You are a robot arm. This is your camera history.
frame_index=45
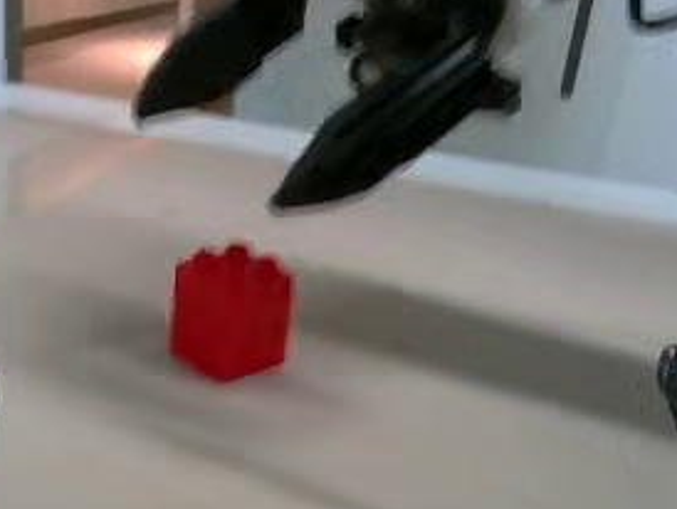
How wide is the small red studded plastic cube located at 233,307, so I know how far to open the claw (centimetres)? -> Around 4.2 centimeters.
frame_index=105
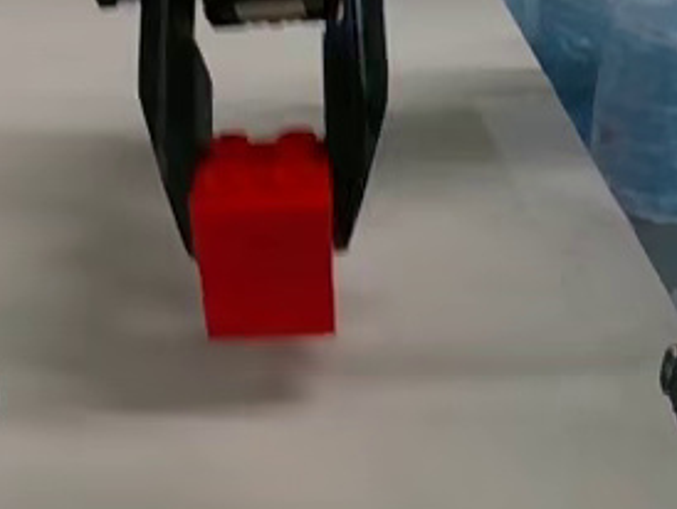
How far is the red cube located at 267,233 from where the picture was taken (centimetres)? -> Around 22.2 centimeters.
